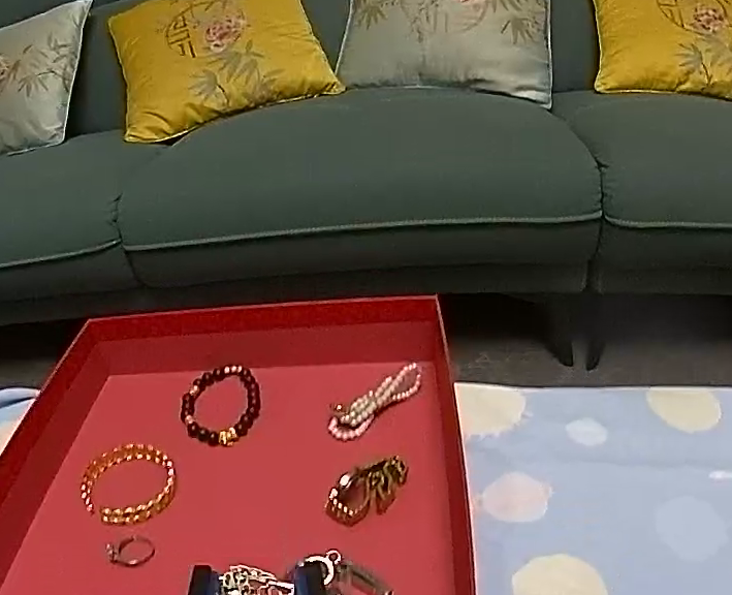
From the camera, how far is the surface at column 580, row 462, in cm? 33.0 centimetres
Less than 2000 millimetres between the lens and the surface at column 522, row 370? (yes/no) yes
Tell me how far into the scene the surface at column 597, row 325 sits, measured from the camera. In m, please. 1.023 metres
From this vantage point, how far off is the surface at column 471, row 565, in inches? 8.8 inches
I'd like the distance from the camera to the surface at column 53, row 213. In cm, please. 92.4 centimetres
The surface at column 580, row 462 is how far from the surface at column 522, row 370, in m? 0.740 metres
